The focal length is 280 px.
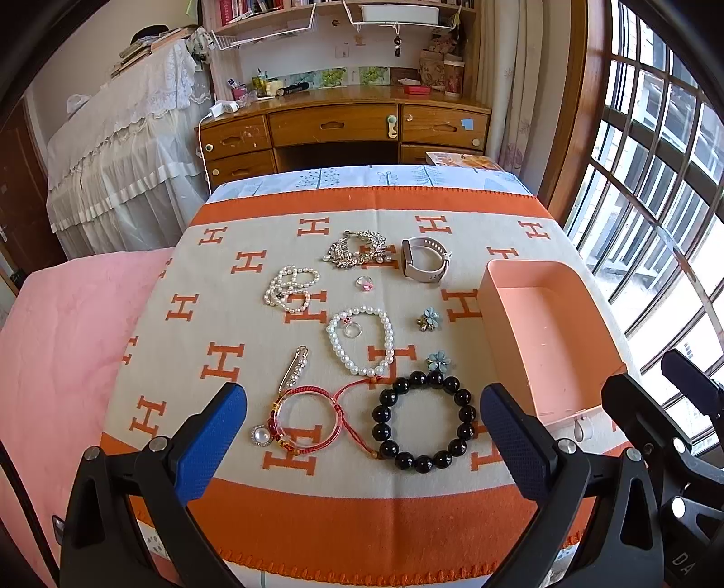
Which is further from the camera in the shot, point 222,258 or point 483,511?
point 222,258

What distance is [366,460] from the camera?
0.20 metres

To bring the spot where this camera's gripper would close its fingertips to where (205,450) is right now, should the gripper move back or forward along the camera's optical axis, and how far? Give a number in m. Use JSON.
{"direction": "back", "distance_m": 0.060}

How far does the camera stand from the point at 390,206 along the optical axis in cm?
41.6

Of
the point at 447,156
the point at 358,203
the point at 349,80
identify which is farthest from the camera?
the point at 349,80

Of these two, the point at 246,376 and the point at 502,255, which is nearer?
the point at 246,376

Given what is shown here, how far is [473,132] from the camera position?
0.83 meters

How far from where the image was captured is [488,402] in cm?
10.0

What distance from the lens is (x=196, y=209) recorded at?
3.581ft

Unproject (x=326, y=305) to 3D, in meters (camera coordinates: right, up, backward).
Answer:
(-0.037, 0.001, -0.299)

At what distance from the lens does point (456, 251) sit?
0.34 meters

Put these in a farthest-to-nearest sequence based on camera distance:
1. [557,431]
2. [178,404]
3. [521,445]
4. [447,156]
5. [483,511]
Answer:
1. [447,156]
2. [178,404]
3. [557,431]
4. [483,511]
5. [521,445]

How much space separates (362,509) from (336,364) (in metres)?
0.14

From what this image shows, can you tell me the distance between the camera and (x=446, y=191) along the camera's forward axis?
0.44 metres

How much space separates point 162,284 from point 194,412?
22.2cm

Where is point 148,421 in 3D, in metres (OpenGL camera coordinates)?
(-0.228, -0.123, -0.216)

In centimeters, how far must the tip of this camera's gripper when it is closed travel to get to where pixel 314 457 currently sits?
12.1

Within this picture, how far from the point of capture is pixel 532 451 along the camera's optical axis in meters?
0.06

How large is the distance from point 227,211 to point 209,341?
0.28m

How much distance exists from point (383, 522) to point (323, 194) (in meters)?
0.47

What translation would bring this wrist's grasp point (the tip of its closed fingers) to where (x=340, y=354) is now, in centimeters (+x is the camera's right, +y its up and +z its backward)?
(-1.8, -0.9, -12.5)

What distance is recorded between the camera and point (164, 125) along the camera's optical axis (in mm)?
793

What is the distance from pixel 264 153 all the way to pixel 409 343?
105.1 cm

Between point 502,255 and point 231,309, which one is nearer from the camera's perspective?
point 231,309

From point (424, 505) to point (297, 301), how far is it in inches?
9.48

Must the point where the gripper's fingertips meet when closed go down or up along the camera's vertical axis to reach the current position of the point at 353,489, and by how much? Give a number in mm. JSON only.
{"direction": "down", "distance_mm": 109}

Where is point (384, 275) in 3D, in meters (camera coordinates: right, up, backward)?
(0.028, 0.037, -0.323)
